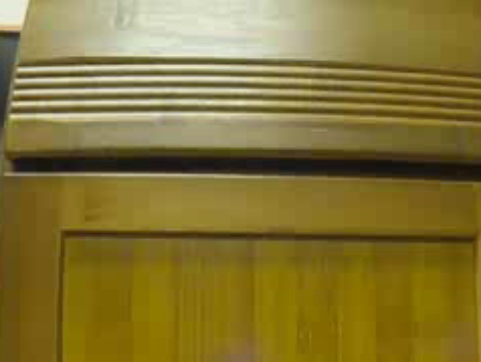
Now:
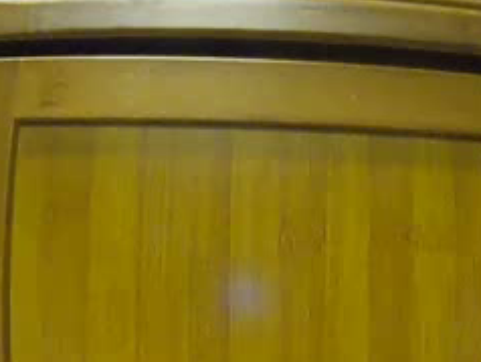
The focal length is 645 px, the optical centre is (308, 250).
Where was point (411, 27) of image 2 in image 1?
[406, 140]
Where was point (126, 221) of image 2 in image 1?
[164, 321]
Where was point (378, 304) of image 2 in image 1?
out of view
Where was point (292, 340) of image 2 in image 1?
out of view
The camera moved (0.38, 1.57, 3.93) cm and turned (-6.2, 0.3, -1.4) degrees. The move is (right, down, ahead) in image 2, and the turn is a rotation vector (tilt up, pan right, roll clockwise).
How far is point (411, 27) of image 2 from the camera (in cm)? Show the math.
In image 1: (406, 140)
Lens distortion: too large to triangulate
Depth by eye ~ 25.6 cm
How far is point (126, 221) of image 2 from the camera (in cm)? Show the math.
In image 1: (164, 321)
Lens distortion: too large to triangulate
Depth by eye ~ 23.0 cm
